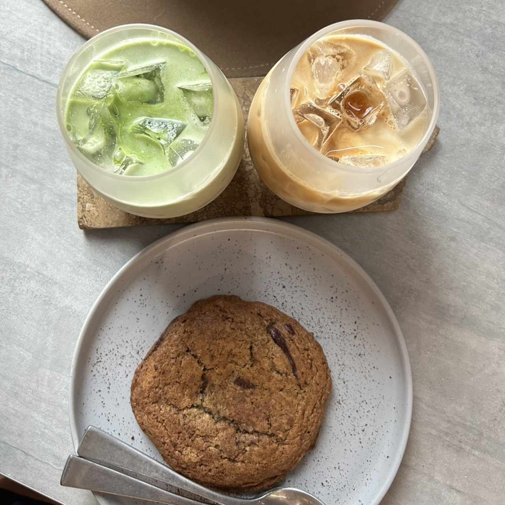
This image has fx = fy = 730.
what is distance of the stone coaster at column 229, row 201 to the camera
In mm, please. Roughly is fine. Answer in a sentence.
It's roughly 409mm from the lens.
For this photo, is the ice cube at column 99, row 135 or the spot at column 406, row 403 closer to the camera? Answer in a sentence.
The ice cube at column 99, row 135 is the nearer one.
How far into the scene is the chocolate chip cookie, counting from the camera (mm)? Roughly is fine. Tell me briefly.
Somewhere near 393mm.
Looking at this photo, what's the depth of the iced matcha latte at column 150, row 122 (mm)? Roughly is fine. Tell me briefly.
Maybe 326mm.
Less than 300mm from the camera: is that where the spot at column 70, row 244 is? Yes or no?
no
